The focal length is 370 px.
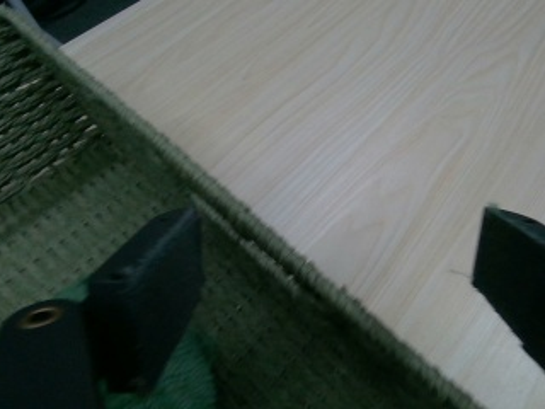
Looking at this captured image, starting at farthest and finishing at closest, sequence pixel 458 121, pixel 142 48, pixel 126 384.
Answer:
pixel 142 48, pixel 458 121, pixel 126 384

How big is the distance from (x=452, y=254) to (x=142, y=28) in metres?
0.377

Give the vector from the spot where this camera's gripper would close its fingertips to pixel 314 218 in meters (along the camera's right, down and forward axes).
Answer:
(0.011, 0.003, 0.159)

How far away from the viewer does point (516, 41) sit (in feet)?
1.143

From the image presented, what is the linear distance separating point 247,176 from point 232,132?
0.049 metres

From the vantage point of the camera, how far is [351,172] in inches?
11.34

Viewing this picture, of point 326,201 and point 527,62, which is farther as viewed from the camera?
point 527,62

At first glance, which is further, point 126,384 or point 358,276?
point 358,276

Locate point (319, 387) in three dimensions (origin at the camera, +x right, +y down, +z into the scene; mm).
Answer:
(28, 107, 214)

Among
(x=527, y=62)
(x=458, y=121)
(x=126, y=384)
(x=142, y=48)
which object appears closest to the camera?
(x=126, y=384)

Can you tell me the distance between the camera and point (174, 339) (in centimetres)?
8.2

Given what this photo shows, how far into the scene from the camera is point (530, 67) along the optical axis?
1.082ft

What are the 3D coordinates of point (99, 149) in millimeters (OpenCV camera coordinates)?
(-139, -45, 313)

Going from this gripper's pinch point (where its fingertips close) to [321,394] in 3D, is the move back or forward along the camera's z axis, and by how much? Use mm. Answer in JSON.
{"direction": "forward", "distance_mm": 100}

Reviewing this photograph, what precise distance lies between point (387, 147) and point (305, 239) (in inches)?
4.19

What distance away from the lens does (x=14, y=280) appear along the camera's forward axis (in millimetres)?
266

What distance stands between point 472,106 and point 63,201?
13.61 inches

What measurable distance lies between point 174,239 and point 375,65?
1.054 feet

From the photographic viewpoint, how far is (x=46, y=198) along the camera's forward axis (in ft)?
0.976

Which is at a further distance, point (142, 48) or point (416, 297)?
point (142, 48)

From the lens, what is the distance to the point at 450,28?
36.6cm

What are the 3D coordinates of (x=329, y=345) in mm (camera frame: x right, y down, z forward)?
(34, 84, 217)

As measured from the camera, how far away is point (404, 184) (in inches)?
10.97

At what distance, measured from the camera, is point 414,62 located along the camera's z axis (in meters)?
0.345

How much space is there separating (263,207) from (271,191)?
0.58 inches

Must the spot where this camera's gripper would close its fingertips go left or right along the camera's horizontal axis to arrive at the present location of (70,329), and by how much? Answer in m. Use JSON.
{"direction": "left", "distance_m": 0.052}

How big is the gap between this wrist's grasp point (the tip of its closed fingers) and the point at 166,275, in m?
0.054
